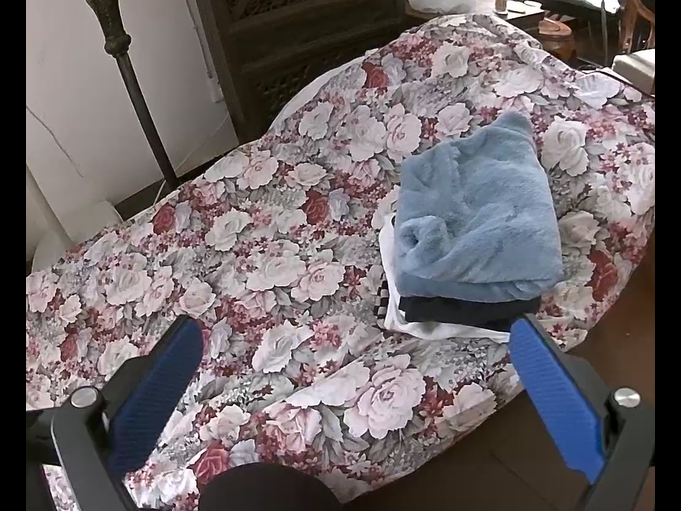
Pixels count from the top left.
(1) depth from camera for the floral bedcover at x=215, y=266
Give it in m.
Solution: 0.681 m
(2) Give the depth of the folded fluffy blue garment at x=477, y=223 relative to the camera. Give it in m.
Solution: 0.369 m
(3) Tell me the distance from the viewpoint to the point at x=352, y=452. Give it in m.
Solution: 0.391 m
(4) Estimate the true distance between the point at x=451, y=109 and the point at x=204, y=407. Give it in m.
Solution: 0.664 m
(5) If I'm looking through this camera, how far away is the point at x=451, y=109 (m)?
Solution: 0.635 m
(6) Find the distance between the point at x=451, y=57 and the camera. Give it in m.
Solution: 0.638 m
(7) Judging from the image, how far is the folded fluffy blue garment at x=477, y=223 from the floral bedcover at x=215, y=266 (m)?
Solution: 0.495 m
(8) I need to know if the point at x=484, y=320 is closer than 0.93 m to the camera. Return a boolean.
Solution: true
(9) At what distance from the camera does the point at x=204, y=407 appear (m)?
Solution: 0.498 m
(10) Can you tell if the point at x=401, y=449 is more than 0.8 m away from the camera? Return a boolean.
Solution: false
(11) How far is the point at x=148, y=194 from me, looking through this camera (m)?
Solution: 1.078 m
